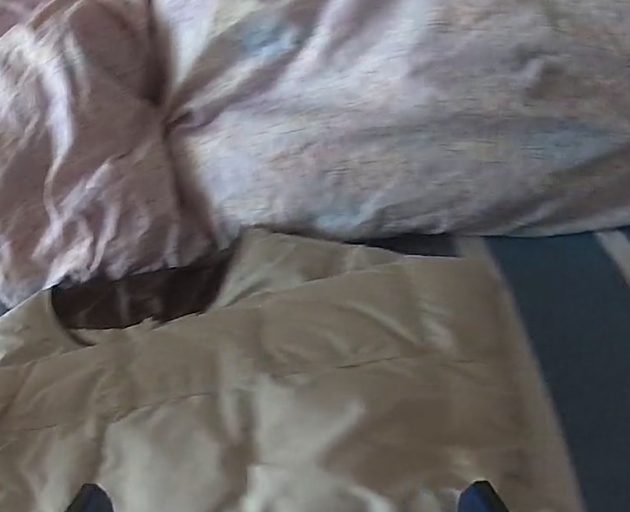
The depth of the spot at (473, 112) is 38.1 cm.
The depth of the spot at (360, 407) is 23.9 cm.
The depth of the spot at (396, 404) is 23.9 cm.
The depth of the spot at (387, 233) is 44.8 cm.
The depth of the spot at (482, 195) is 41.1 cm.
